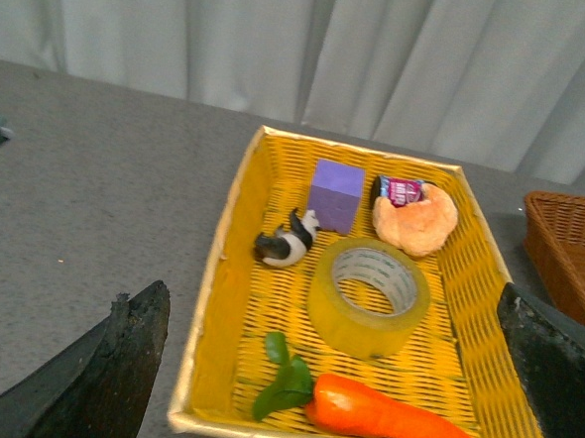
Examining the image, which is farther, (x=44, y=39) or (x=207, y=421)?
(x=44, y=39)

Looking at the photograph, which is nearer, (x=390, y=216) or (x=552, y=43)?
(x=390, y=216)

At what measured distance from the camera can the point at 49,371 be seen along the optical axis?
6.8cm

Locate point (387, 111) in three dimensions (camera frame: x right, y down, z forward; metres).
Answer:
(0.152, -0.172, 0.636)

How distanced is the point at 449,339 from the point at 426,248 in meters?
0.100

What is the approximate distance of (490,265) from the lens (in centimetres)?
40.8

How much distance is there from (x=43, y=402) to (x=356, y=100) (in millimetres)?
634

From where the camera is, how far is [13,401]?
0.062 m

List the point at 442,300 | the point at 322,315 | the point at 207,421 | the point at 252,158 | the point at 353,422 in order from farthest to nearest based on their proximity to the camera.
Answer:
the point at 252,158
the point at 442,300
the point at 322,315
the point at 353,422
the point at 207,421

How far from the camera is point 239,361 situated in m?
0.334

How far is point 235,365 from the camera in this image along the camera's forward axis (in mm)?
327

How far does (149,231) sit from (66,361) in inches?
15.11

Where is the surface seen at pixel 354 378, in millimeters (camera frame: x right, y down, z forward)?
(55, 140, 346)

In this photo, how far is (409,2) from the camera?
542 mm

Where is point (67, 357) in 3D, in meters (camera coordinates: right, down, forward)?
(-0.041, 0.025, 0.071)

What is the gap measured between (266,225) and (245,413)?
219 mm

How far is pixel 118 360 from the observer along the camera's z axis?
7.5 cm

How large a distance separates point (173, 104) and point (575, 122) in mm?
658

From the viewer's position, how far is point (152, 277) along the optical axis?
0.392 m

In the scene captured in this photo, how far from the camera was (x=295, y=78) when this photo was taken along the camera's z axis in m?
0.620

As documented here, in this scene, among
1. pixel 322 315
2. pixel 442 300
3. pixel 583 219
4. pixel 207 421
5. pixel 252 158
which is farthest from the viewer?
pixel 583 219

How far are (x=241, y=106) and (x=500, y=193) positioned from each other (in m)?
0.447

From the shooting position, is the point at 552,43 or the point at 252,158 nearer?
the point at 252,158
